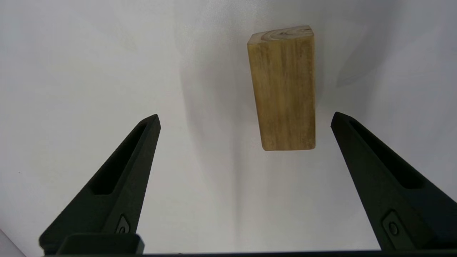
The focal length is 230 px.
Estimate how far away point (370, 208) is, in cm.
9.1
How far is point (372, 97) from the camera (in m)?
0.132
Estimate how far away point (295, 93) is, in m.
0.105
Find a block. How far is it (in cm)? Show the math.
Location: (281, 47)
Endpoints: (254, 91), (314, 87)
Size in pixels = sqrt((314 - 254)**2 + (91 - 87)**2) = 60 px
Real size ~ 2.7 cm
Depth = focal length * real size / size in pixels = 230 * 2.7 / 60 = 10.3 cm
